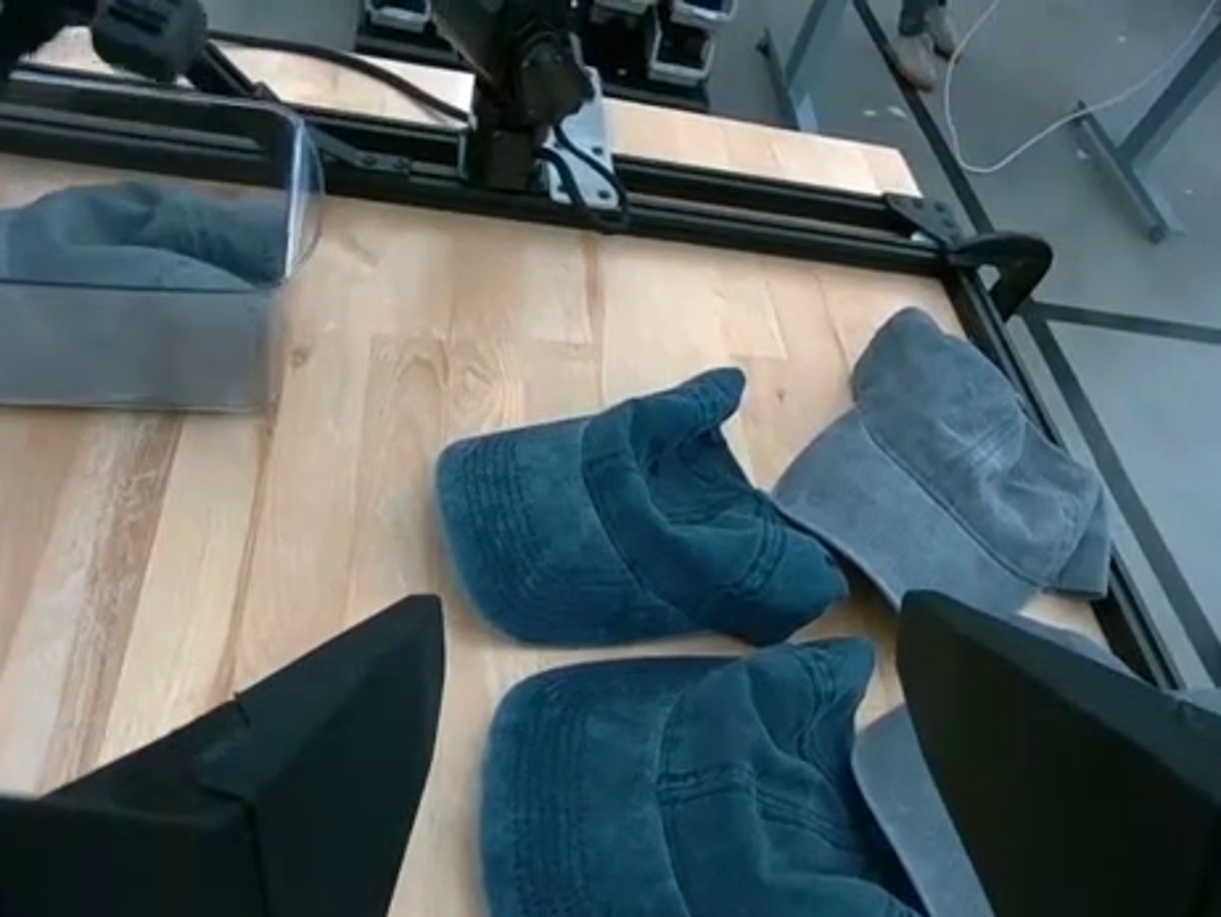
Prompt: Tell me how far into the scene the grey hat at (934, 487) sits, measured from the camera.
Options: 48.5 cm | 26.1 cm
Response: 48.5 cm

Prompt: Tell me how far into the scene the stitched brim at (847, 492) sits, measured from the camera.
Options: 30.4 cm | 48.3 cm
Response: 48.3 cm

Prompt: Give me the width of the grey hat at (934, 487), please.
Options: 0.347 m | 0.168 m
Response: 0.168 m

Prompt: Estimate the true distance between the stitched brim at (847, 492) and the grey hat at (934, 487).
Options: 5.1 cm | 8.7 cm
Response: 5.1 cm

